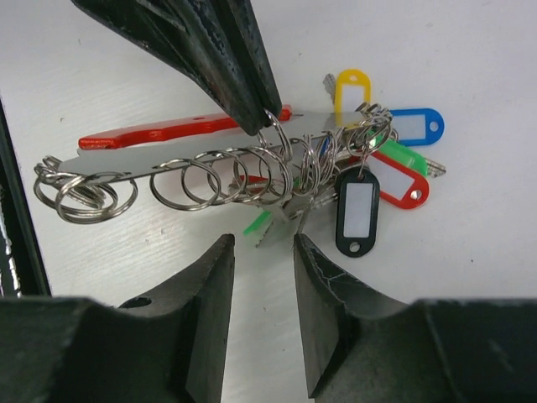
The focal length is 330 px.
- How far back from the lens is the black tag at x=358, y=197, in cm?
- 17.5 centimeters
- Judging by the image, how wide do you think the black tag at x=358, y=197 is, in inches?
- 0.8 inches
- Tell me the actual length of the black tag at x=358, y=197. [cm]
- 4.8 centimeters
